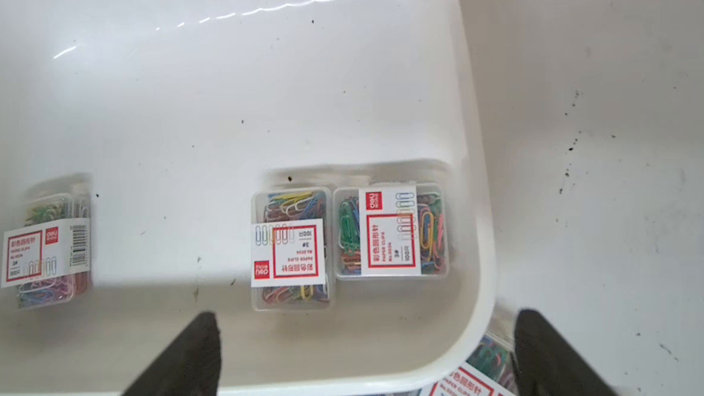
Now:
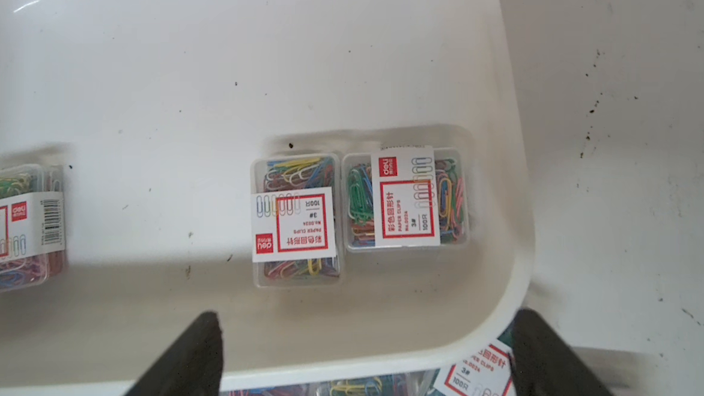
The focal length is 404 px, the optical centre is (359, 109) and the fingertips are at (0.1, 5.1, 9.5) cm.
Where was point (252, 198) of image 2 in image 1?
[252, 228]
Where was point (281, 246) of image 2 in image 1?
[276, 273]
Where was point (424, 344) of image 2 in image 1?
[402, 367]
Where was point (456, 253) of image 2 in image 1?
[438, 283]
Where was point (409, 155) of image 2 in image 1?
[393, 190]
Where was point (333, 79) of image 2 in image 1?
[328, 117]
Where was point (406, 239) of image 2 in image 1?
[390, 269]
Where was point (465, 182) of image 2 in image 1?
[446, 216]
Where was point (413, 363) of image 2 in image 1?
[392, 385]
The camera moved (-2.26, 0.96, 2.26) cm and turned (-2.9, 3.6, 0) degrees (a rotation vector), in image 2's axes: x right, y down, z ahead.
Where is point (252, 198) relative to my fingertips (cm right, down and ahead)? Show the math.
Same point in image 1: (252, 228)
Lens distortion: small
Corrected for the turn = (252, 228) rotated by (2.9, -3.6, 0) degrees = (226, 208)
Shift in x = 226 − 252 = -26 px
Pixels from centre = 226 − 359 = -133 px
Depth = (focal length × move right − pixels from centre × move ahead) / shift = (404 × (-2.26) − (-133) × 2.26) / (-26) = (-913.04 − (-300.58)) / (-26) = -612.46 / (-26) = 23.6 cm
Right of the camera ≈ -6.2 cm
Down from the camera ≈ 4.8 cm
From the fingertips = (right, down, depth) − fingertips = (-6.2, 4.8, 23.6) − (0.1, 5.1, 9.5) = (-6.3, -0.3, 14.1) cm
Would the fingertips close on that exact spot? no
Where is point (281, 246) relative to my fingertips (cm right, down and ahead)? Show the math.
Same point in image 1: (276, 273)
Lens distortion: small
Corrected for the turn = (276, 273) rotated by (2.9, -3.6, 0) degrees = (251, 252)
Shift in x = 251 − 281 = -30 px
Pixels from centre = 251 − 359 = -108 px
Depth = (focal length × move right − pixels from centre × move ahead) / shift = (404 × (-2.26) − (-108) × 2.26) / (-30) = (-913.04 − (-244.08)) / (-30) = -668.96 / (-30) = 22.3 cm
Right of the camera ≈ -4.3 cm
Down from the camera ≈ 7.1 cm
From the fingertips = (right, down, depth) − fingertips = (-4.3, 7.1, 22.3) − (0.1, 5.1, 9.5) = (-4.4, 2.0, 12.8) cm
Would the fingertips close on that exact spot? no
